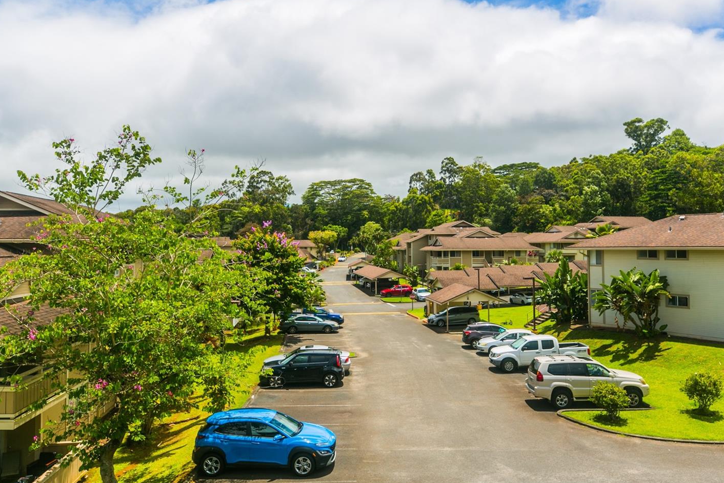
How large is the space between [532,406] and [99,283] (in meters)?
16.7

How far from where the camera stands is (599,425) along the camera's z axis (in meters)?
17.9

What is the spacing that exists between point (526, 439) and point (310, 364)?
35.4 feet

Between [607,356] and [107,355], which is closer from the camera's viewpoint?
[107,355]

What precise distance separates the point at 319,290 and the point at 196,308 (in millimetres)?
30412

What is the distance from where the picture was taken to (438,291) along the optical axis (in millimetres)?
46393

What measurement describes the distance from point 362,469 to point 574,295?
24.9 m

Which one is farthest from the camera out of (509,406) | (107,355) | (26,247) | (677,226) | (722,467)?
(677,226)

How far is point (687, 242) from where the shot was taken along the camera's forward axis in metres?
28.4

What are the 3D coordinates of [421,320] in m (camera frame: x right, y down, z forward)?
(5.32, 7.01, 45.36)

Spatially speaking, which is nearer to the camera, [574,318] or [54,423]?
[54,423]

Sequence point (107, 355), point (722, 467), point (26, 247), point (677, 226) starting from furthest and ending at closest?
point (677, 226)
point (26, 247)
point (722, 467)
point (107, 355)

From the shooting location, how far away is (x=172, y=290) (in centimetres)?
1275

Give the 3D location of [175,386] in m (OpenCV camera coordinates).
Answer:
(-4.38, 3.41, 12.16)

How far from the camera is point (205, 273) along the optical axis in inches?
542

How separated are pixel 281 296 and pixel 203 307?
2348cm

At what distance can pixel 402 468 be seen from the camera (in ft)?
48.7

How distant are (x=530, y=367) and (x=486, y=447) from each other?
6429mm

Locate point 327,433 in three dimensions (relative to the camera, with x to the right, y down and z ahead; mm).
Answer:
(-1032, 5764, 15508)

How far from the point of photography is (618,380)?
65.8 feet

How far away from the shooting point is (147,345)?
1188cm

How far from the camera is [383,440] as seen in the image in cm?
1713

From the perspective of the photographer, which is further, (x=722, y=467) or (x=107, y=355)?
(x=722, y=467)
